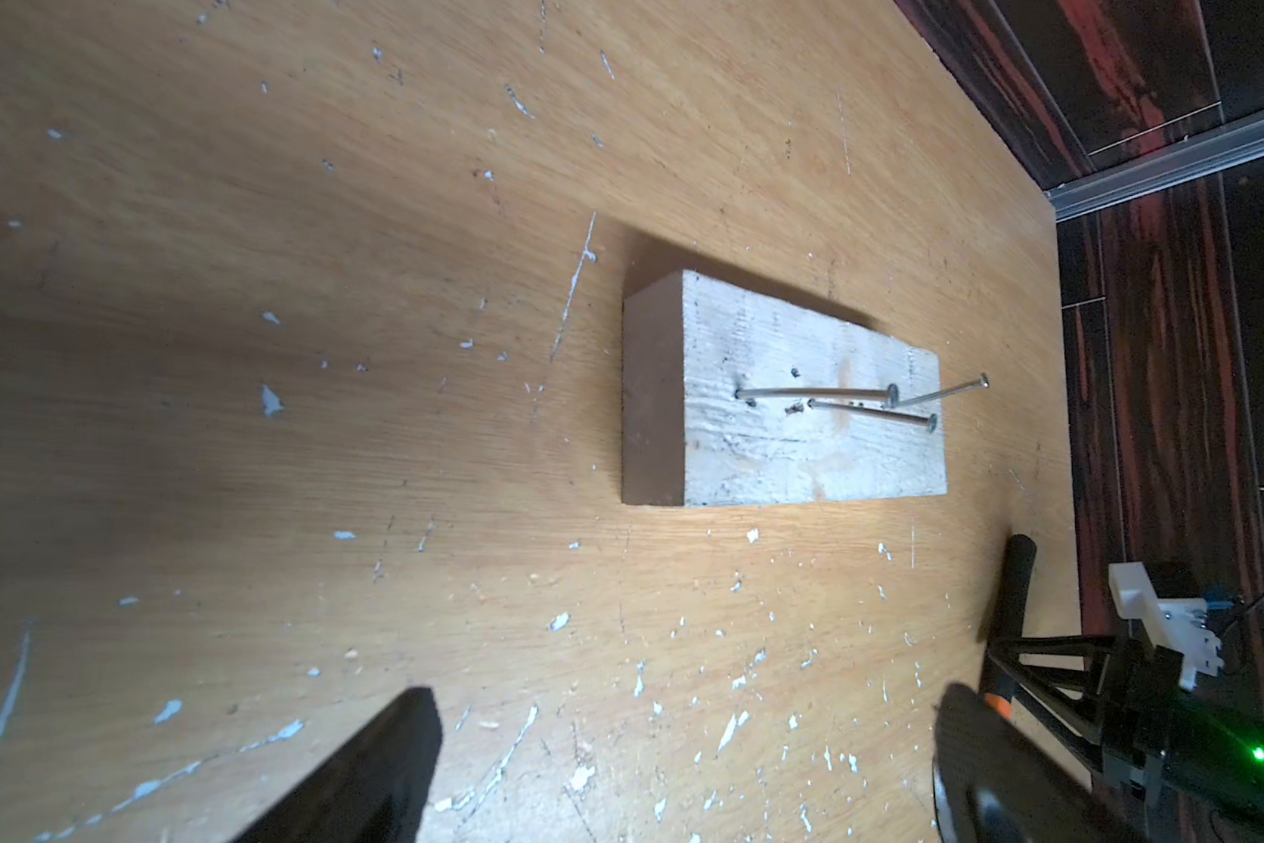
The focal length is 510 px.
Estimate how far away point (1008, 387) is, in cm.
48.4
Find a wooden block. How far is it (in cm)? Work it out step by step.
Pixel: (711, 338)
Opposite edges: (784, 301), (784, 503)
Size in the image = 503 − 301 = 202 px
Physical size ≈ 7.8 cm
Distance = focal length × physical size ÷ size in the image = 510 × 7.8 ÷ 202 = 19.7 cm
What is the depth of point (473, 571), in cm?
16.3
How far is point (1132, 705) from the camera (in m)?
0.307
